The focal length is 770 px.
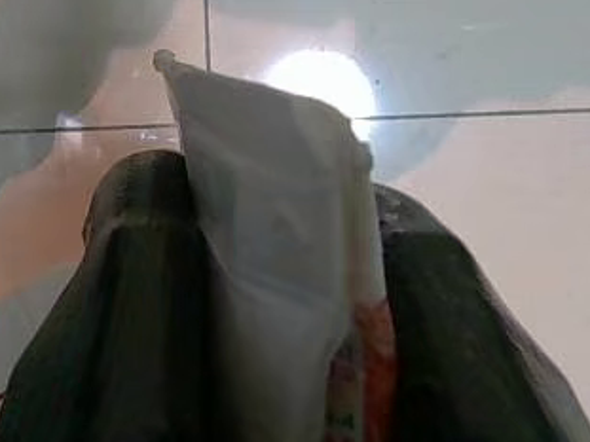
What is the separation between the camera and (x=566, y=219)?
0.652 m

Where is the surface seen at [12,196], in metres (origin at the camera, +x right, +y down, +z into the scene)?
(-0.232, -0.020, 0.613)

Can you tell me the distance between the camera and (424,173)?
63.7cm

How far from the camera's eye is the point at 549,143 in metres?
0.639

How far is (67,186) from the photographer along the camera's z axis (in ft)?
2.011

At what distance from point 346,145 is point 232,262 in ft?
0.047

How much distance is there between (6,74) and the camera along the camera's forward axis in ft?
1.955

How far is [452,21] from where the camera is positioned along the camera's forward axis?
24.20 inches

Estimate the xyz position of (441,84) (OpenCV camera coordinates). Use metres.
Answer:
(0.115, -0.110, 0.625)

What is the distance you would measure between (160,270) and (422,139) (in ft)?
1.908

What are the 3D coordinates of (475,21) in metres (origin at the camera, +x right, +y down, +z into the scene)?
(0.141, -0.158, 0.616)

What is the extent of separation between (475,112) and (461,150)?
0.032m

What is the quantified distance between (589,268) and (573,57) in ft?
0.557

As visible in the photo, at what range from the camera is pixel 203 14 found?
599 millimetres

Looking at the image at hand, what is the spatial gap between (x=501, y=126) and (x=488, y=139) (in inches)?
0.58

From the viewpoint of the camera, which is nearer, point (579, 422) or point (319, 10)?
point (579, 422)

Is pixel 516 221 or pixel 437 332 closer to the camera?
pixel 437 332

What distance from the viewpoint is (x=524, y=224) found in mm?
651

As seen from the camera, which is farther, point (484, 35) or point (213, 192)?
point (484, 35)

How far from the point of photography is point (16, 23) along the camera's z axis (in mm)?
586

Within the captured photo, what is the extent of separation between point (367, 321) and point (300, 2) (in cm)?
56.9
